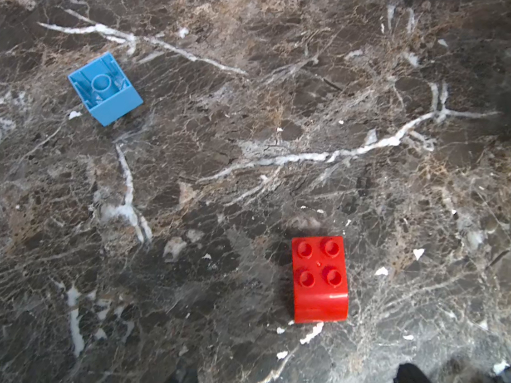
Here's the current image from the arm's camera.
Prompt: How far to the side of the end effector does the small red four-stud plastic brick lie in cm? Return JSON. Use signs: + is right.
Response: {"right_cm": 1.6}

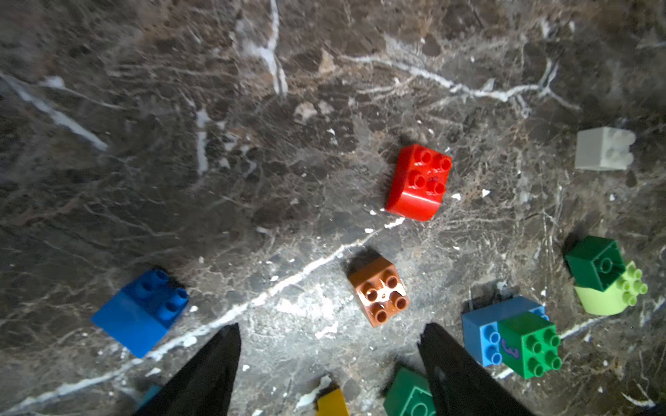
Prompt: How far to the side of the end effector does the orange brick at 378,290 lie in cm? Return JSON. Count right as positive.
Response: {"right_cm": 3.6}

